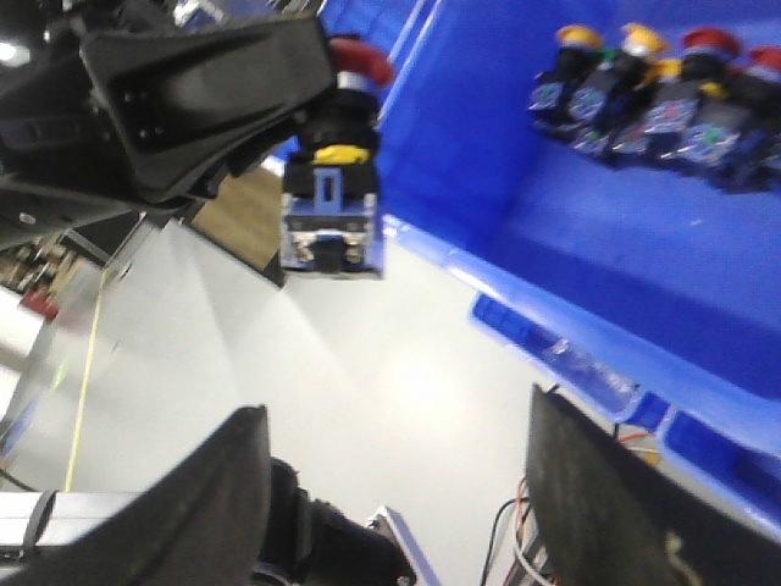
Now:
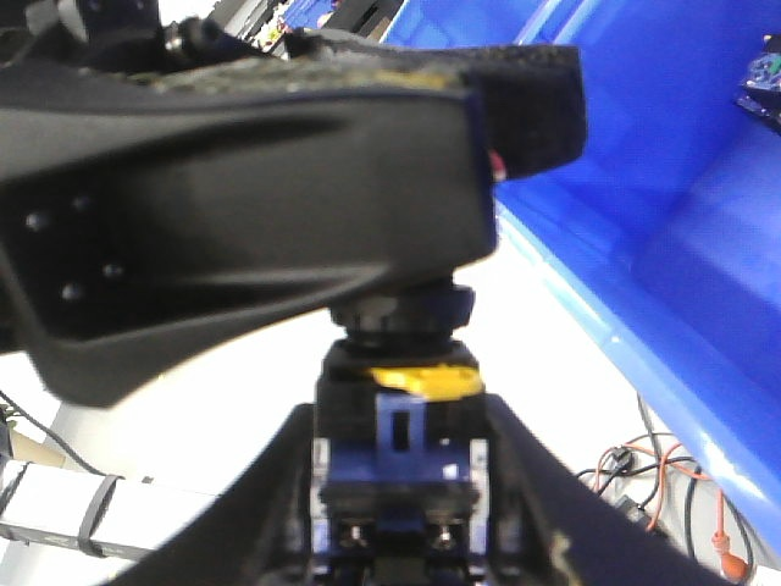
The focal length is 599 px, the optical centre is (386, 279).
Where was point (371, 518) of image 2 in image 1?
on the gripper
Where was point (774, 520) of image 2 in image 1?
[542, 310]
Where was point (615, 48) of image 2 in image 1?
[437, 91]
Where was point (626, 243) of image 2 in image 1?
[477, 241]
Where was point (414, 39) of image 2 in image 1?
hidden
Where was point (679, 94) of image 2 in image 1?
[491, 122]
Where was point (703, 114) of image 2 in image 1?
[511, 136]
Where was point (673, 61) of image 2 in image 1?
[481, 98]
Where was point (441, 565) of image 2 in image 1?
on the gripper
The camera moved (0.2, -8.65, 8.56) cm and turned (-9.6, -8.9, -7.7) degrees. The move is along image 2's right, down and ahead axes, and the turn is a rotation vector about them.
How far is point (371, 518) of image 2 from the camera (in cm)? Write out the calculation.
Match in image 1: it moves with the camera, so can't triangulate
Depth ≈ 7.7 cm
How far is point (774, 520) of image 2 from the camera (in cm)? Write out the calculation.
Match in image 1: (542, 310)
Lens distortion: small
Without the rotation = (542, 310) rotated by (9.6, 8.9, 7.7) degrees = (648, 237)
Disparity in y = 237 - 520 = -283 px
Pixels from centre = 237 - 279 = -42 px
Depth = (focal length · move down - pixels from centre · move ahead) / disparity = (599 · (-8.65) - (-42) · 8.56) / (-283) = (-5181.35 - (-359.52)) / (-283) = -4821.83 / (-283) = 17.0 cm
